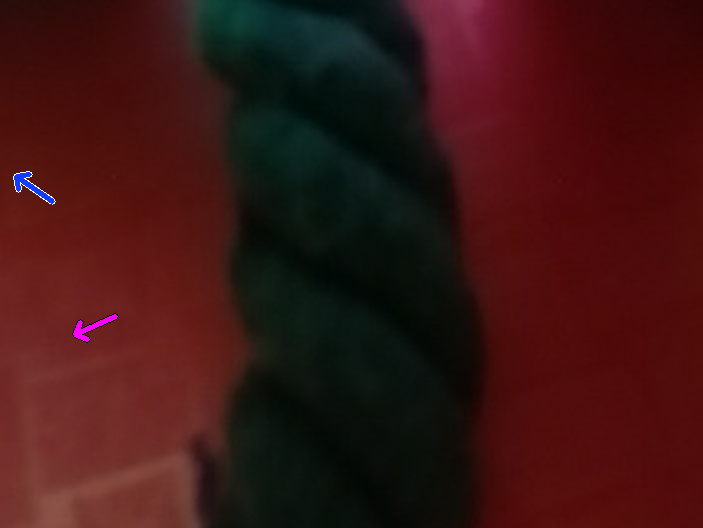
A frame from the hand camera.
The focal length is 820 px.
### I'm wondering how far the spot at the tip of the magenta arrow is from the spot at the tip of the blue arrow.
13 mm

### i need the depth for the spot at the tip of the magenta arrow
55 mm

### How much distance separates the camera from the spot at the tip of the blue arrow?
58 mm

